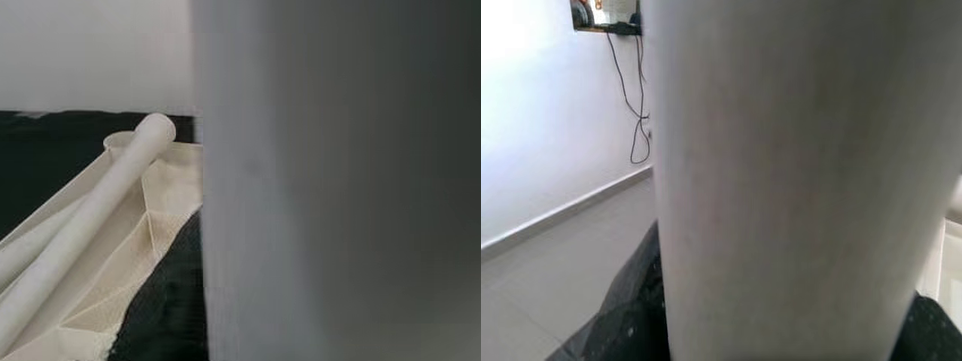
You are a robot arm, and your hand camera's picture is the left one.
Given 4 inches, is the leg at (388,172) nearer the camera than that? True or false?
True

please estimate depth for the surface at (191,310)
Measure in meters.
About 0.07 meters.

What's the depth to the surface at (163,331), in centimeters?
Around 7 centimeters.

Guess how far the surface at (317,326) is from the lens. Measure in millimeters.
I'd say 57 millimeters.

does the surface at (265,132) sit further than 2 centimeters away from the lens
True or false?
True

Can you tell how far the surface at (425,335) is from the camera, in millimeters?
The depth is 56 millimeters.

